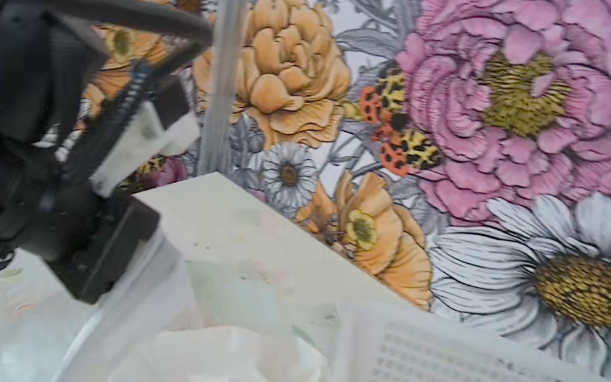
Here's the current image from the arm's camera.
In camera coordinates, pixel (286,301) has a depth of 62.4 cm.
Measured from the camera, pixel (97,351) is 26.5 cm away.
The camera depth at pixel (421,274) is 72.0 cm.
From pixel (97,351) to pixel (236,334) it is 13.3 cm.
Relative to the camera, pixel (431,144) sits at a depth of 67.1 cm.
Along the camera's viewing axis, pixel (586,357) is 61.1 cm out.
Of pixel (236,334) and pixel (35,81), the one in front from the camera's view is pixel (35,81).
